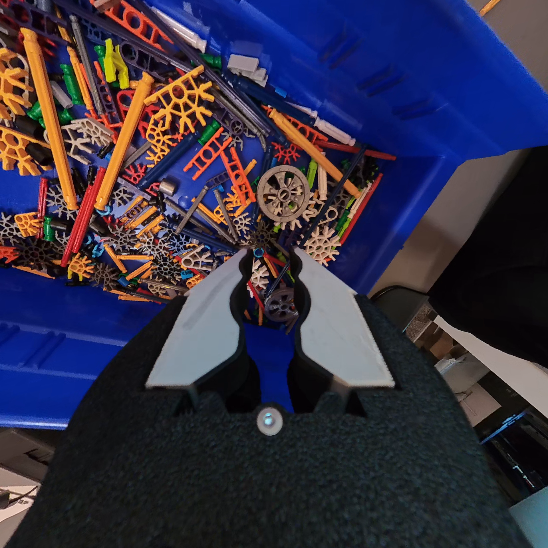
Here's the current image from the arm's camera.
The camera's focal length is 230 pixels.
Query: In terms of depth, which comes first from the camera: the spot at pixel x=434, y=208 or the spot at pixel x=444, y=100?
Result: The spot at pixel x=444, y=100.
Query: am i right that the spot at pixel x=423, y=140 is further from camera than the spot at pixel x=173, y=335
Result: Yes.
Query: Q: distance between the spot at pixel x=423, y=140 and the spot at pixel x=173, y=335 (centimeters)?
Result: About 16.5 cm.
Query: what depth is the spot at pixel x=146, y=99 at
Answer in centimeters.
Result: About 12.4 cm.
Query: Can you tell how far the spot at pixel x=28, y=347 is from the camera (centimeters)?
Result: About 13.3 cm.
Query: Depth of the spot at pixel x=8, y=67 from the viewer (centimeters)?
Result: About 11.9 cm.
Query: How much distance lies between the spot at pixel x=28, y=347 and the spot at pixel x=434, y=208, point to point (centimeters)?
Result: About 31.8 cm.
